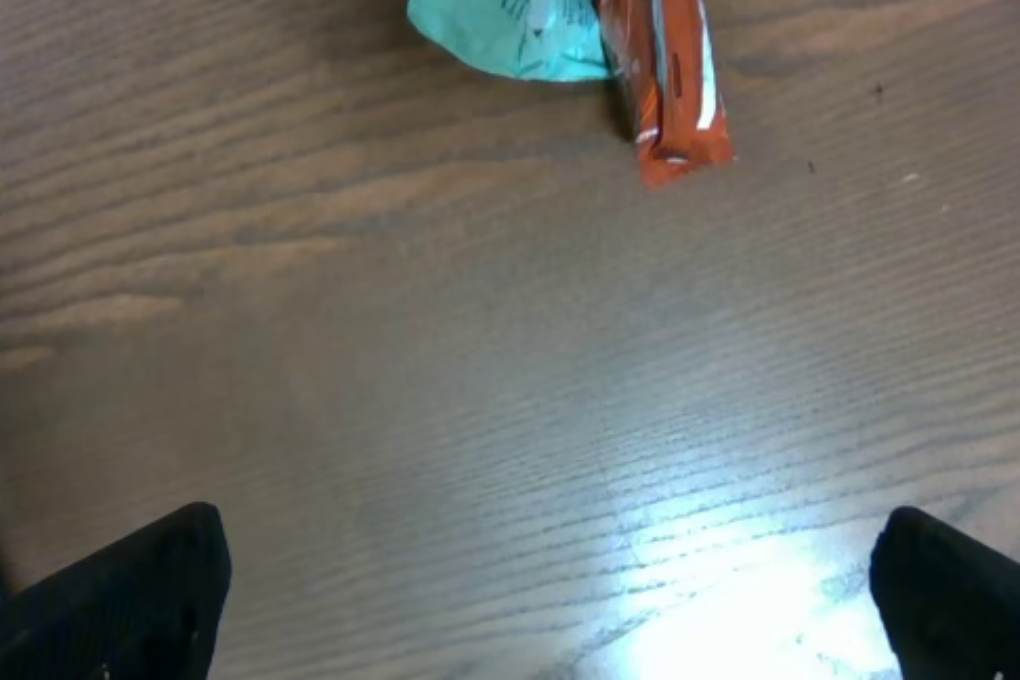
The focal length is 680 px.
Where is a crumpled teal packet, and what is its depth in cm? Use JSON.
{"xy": [511, 9], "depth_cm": 22.5}
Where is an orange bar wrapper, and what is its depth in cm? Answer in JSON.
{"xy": [674, 51], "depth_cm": 22.9}
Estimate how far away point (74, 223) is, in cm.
27.8
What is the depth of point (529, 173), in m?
0.268
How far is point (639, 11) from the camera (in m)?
0.234
